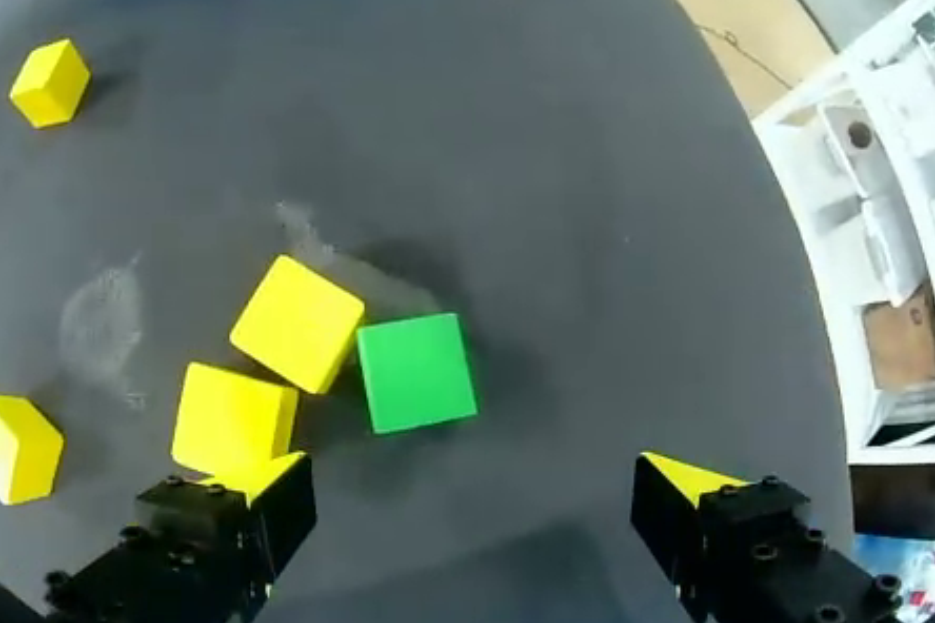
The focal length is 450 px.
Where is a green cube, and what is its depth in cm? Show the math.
Pixel: (415, 371)
Opposite edges: (405, 319), (427, 426)
Size in the image = √((427 - 405)² + (426 - 319)²) = 109 px
Actual size ≈ 3.0 cm
Depth = focal length × actual size / size in the image = 450 × 3.0 / 109 = 12.4 cm
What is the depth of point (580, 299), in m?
0.163
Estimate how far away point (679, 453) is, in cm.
16.0
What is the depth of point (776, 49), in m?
1.429
